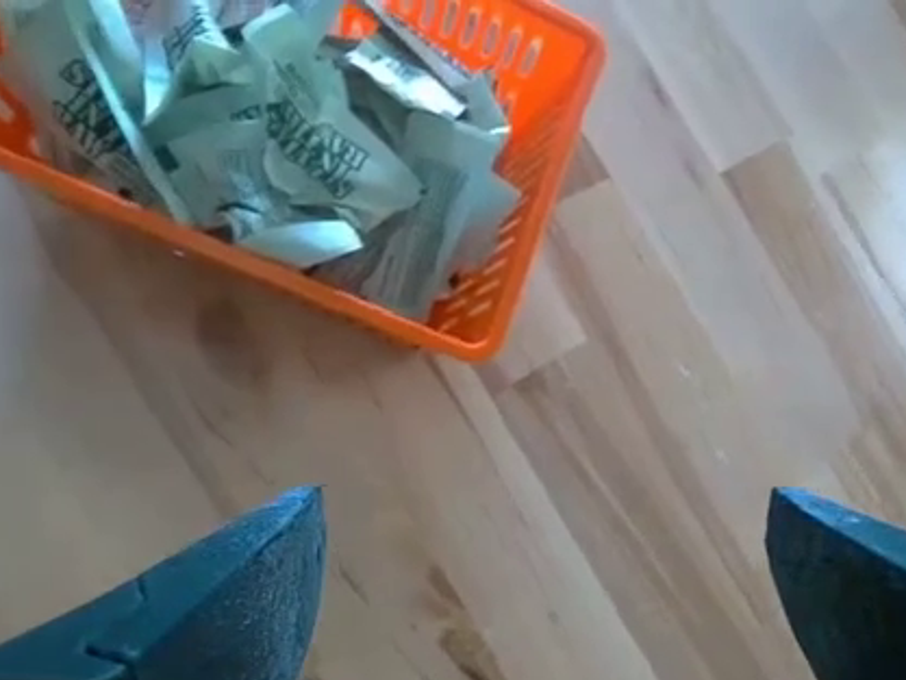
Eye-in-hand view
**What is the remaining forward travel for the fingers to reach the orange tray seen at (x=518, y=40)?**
0.144 m more.

